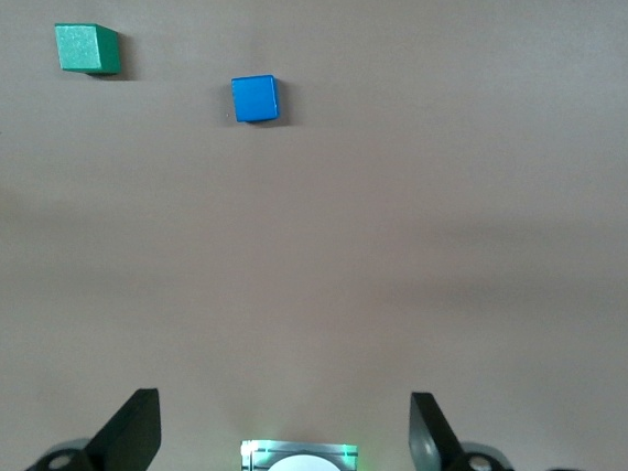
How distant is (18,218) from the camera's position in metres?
0.60

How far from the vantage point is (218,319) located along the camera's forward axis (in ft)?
2.10

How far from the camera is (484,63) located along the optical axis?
0.53 m

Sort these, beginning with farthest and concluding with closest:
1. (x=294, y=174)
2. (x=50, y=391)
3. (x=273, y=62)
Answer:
1. (x=50, y=391)
2. (x=294, y=174)
3. (x=273, y=62)

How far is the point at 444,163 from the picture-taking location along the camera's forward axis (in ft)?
1.87

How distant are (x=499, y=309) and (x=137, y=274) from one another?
0.54 meters

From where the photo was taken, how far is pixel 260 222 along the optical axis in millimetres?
598

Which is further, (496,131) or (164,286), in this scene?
(164,286)

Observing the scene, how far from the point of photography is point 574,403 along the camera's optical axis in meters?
0.67

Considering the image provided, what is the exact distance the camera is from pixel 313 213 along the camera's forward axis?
593 mm

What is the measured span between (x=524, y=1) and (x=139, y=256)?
0.60 m

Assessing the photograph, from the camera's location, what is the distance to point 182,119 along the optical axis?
56.0 centimetres

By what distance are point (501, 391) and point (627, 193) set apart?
34.5cm

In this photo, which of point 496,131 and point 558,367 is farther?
point 558,367

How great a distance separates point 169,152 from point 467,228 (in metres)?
0.42

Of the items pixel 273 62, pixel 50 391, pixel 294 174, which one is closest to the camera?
pixel 273 62

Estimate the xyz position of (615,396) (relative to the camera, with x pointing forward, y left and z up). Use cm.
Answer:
(66.9, -48.5, -25.9)

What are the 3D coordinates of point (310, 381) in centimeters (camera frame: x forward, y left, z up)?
(67.0, 0.6, -23.1)

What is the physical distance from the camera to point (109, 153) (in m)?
0.57

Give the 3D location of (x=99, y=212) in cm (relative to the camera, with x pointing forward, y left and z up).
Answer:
(59.8, 30.0, 3.2)

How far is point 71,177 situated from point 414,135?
468mm

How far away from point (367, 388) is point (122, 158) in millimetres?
498
